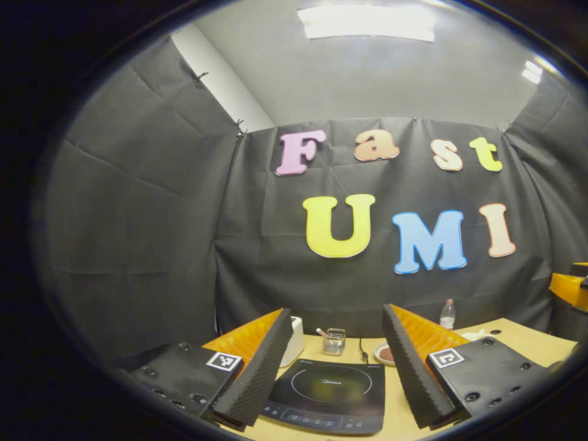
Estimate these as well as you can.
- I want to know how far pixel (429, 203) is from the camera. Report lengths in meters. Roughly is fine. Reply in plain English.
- The camera is 0.81 metres from pixel (429, 203).
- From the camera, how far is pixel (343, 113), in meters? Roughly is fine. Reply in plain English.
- It's 2.23 metres away.
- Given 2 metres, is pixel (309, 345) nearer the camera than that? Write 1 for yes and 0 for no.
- 1
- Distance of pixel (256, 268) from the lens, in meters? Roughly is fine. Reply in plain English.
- I'd estimate 1.00 metres.
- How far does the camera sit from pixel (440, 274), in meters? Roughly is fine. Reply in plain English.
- Estimated at 0.70 metres.
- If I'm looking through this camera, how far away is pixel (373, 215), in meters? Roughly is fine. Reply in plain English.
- Roughly 0.90 metres.
